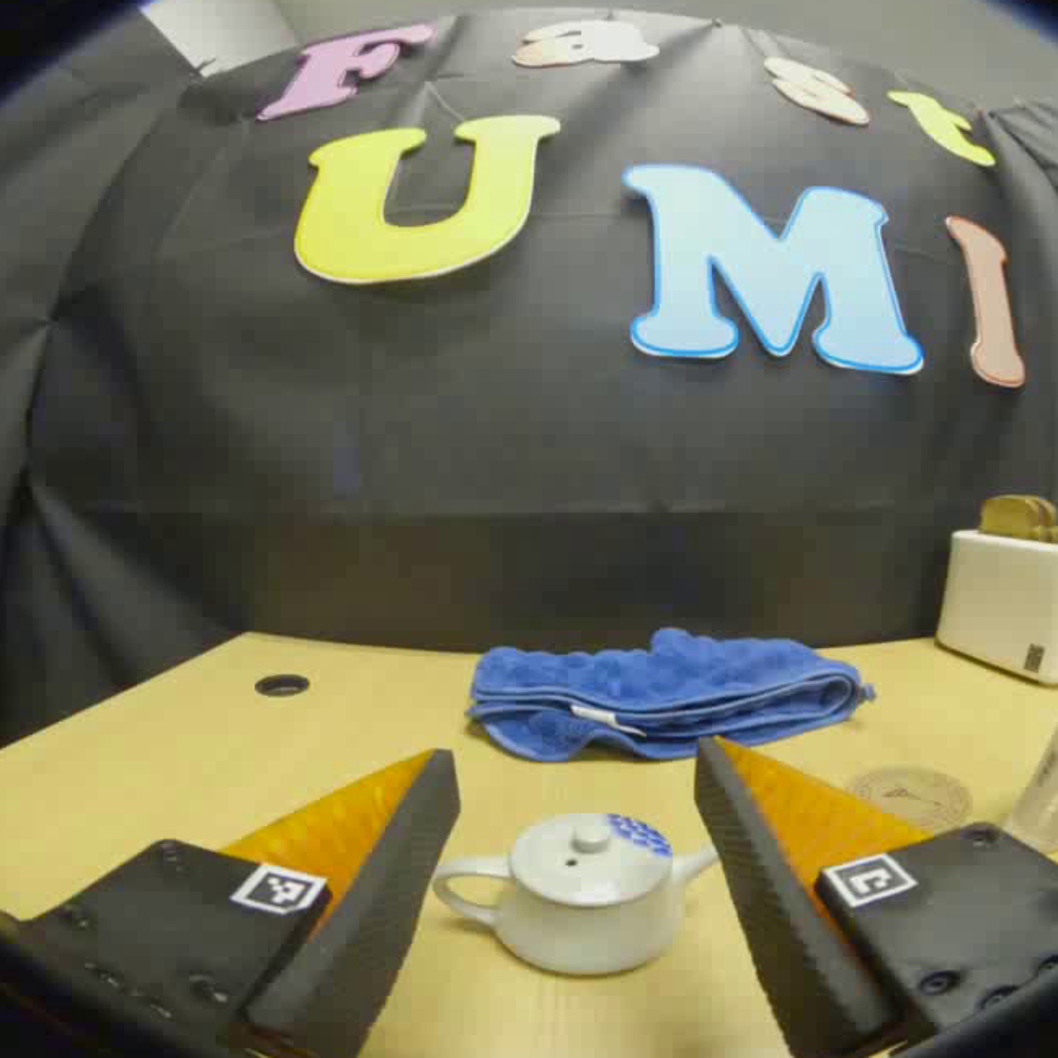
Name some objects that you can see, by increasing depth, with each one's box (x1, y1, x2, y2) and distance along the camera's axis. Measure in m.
1. round wooden coaster: [846, 766, 971, 834]; 0.236 m
2. blue towel: [469, 629, 874, 761]; 0.400 m
3. yellow letter u: [296, 114, 560, 284]; 0.519 m
4. blue letter m: [624, 165, 922, 374]; 0.541 m

